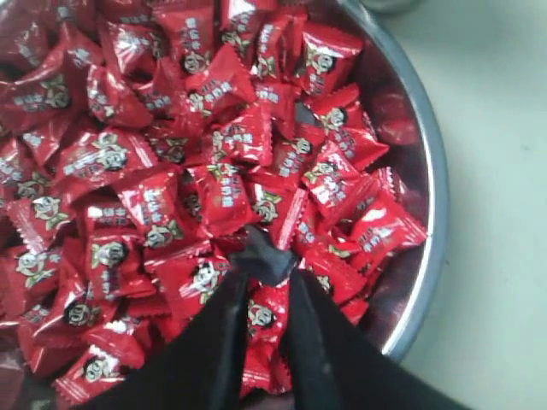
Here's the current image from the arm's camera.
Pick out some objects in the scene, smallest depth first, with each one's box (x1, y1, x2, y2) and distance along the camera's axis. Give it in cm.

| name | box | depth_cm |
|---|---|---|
| metal container | [18, 0, 449, 410] | 17.1 |
| red wrapped candy | [85, 229, 156, 302] | 17.5 |
| red wrapped candy | [155, 255, 231, 325] | 17.5 |
| red wrapped candy | [189, 163, 256, 237] | 17.8 |
| red wrapped candy | [115, 167, 195, 249] | 17.9 |
| red wrapped candy | [53, 345, 126, 406] | 18.0 |
| red wrapped candy | [350, 191, 427, 273] | 18.1 |
| red wrapped candy | [56, 127, 157, 198] | 18.2 |
| red wrapped candy | [87, 65, 153, 128] | 18.2 |
| red wrapped candy | [302, 246, 367, 304] | 18.3 |
| red wrapped candy | [0, 246, 62, 318] | 18.4 |
| red wrapped candy | [248, 279, 289, 346] | 18.7 |
| red wrapped candy | [247, 182, 308, 250] | 19.1 |
| red wrapped candy | [250, 124, 325, 189] | 20.0 |
| red wrapped candy | [295, 21, 363, 96] | 20.1 |
| red wrapped candy | [132, 57, 183, 117] | 20.3 |
| red wrapped candy | [185, 44, 256, 132] | 20.4 |
| red wrapped candy | [153, 0, 215, 75] | 20.4 |
| red wrapped candy | [99, 20, 165, 76] | 20.5 |
| red wrapped candy | [221, 0, 278, 67] | 20.8 |

